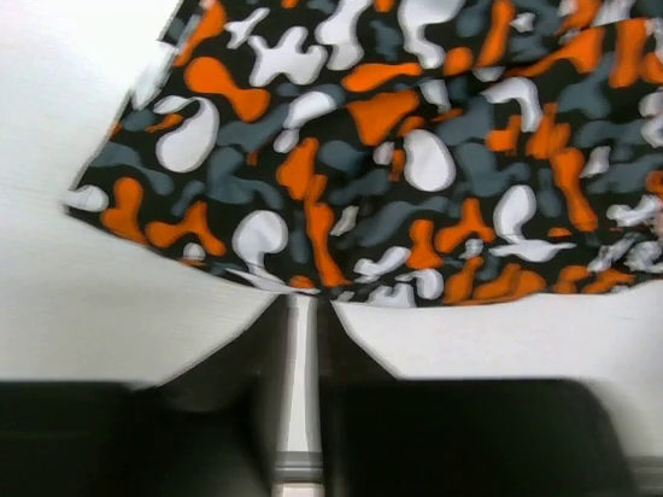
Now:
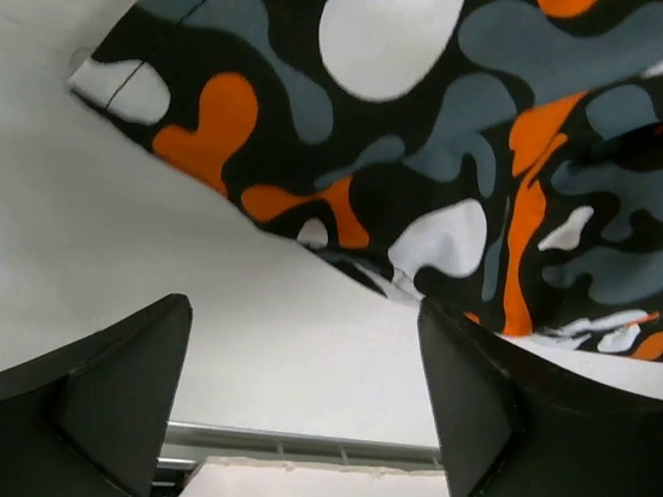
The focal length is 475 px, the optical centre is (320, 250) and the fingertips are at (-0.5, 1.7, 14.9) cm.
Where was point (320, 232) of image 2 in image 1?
[196, 251]
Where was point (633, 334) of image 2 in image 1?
[438, 280]
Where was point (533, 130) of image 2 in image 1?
[293, 175]
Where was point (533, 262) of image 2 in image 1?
[331, 242]
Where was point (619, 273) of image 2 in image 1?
[370, 228]
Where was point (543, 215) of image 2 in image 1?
[331, 218]
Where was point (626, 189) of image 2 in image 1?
[362, 189]
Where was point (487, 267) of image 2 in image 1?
[295, 246]
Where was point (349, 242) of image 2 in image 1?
[214, 252]
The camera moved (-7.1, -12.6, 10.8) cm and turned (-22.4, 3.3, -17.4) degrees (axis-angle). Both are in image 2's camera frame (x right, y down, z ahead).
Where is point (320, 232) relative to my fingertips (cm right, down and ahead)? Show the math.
Match in image 1: (196, 251)
Lens distortion: small
Without the rotation = (196, 251) rotated by (22.4, -3.3, 17.4) degrees = (189, 9)
Shift in y = 9 - 232 = -223 px
Pixels from centre = 9 - 250 = -241 px
Depth = (focal length * move down - pixels from centre * move ahead) / shift = (475 * (-12.6) - (-241) * 10.8) / (-223) = (-5985 - (-2602.8)) / (-223) = -3382.2 / (-223) = 15.2 cm
Right of the camera = (x - centre x) * depth / focal length = (320 - 320) * 15.2 / 475 = 0.0 cm
Down from the camera = (y - centre y) * depth / focal length = (232 - 250) * 15.2 / 475 = -0.6 cm
Offset = (right, down, depth) - fingertips = (0.0, -0.6, 15.2) - (-0.5, 1.7, 14.9) = (0.5, -2.3, 0.3) cm
Between the fingers? no
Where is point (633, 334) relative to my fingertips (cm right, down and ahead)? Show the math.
Match in image 1: (438, 280)
Lens distortion: small
Without the rotation = (438, 280) rotated by (22.4, -3.3, 17.4) degrees = (427, 124)
Shift in y = 124 - 334 = -210 px
Pixels from centre = 124 - 250 = -126 px
Depth = (focal length * move down - pixels from centre * move ahead) / shift = (475 * (-12.6) - (-126) * 10.8) / (-210) = (-5985 - (-1360.8)) / (-210) = -4624.2 / (-210) = 22.0 cm
Right of the camera: about 14.7 cm
Down from the camera: about 4.0 cm
Offset = (right, down, depth) - fingertips = (14.7, 4.0, 22.0) - (-0.5, 1.7, 14.9) = (15.2, 2.3, 7.1) cm
Between the fingers? no
